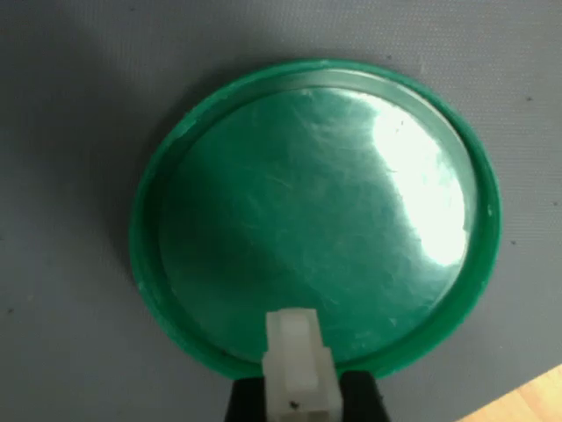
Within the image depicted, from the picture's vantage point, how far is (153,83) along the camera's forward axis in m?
0.120

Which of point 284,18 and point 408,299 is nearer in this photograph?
point 284,18

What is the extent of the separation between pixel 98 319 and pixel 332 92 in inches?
3.37

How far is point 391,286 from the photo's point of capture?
0.140 m

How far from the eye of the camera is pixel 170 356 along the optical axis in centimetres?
15.0

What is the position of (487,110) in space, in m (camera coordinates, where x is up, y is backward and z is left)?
(0.024, -0.126, -0.048)

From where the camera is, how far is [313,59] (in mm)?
117

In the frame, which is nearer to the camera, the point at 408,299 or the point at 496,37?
the point at 496,37

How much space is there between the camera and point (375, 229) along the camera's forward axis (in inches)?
5.26

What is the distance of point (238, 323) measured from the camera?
0.468 feet

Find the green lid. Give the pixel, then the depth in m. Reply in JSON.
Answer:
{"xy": [315, 211], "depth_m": 0.131}

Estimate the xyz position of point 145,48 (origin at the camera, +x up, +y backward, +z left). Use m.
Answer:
(0.035, -0.117, 0.030)

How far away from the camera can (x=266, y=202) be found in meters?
0.130

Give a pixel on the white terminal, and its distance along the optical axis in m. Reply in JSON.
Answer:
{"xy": [301, 369], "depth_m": 0.094}

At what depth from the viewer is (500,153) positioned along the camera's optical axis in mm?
130

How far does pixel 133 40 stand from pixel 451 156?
0.077m

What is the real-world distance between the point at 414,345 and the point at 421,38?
79mm

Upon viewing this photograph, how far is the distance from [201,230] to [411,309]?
0.060 m
